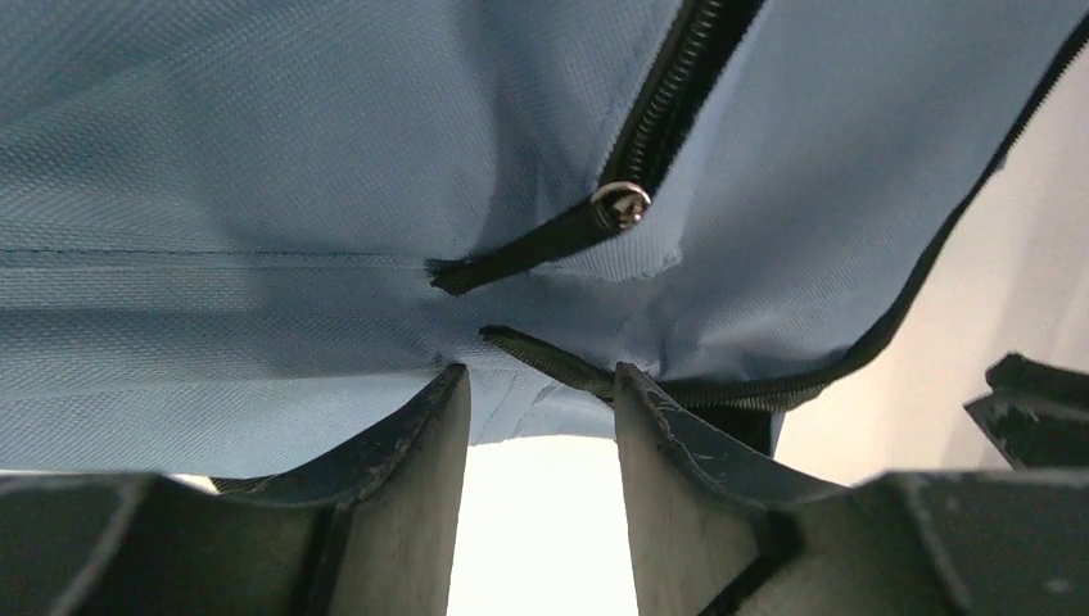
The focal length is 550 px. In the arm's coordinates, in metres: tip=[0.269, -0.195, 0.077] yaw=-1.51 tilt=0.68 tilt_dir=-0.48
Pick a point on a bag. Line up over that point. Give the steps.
Bag: at (655, 185)
Spot straight below the gripper: (532, 366)
Gap right in the image ≈ 0.015 m
Gap up in the image ≈ 0.052 m
Image right, in the arm's axes = (cos(yaw), sin(yaw)) = (cos(-1.51), sin(-1.51)) = (0.061, -0.998)
Image up, in the arm's axes = (-sin(yaw), cos(yaw)) = (0.998, 0.061)
Move = gap right × image right + gap up × image up = 0.015 × (0.061, -0.998) + 0.052 × (0.998, 0.061) = (0.053, -0.012) m
Goal = tip + move = (0.269, -0.195) + (0.053, -0.012) = (0.322, -0.207) m
Length of the move = √(0.053² + (-0.012)²) = 0.054 m
Already lined up (within 0.02 m)? 0.054 ≥ 0.02, so no
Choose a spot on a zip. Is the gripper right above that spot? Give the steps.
Zip: at (655, 144)
Spot straight below the gripper: (532, 366)
Gap right in the image ≈ 0.014 m
Gap up in the image ≈ 0.060 m
Image right, in the arm's axes = (cos(yaw), sin(yaw)) = (cos(-1.51), sin(-1.51)) = (0.061, -0.998)
Image up, in the arm's axes = (-sin(yaw), cos(yaw)) = (0.998, 0.061)
Move = gap right × image right + gap up × image up = 0.014 × (0.061, -0.998) + 0.060 × (0.998, 0.061) = (0.061, -0.010) m
Goal = tip + move = (0.269, -0.195) + (0.061, -0.010) = (0.330, -0.205) m
Length of the move = √(0.061² + (-0.010)²) = 0.062 m
Lined up (within 0.02 m)? 0.062 ≥ 0.02, so no
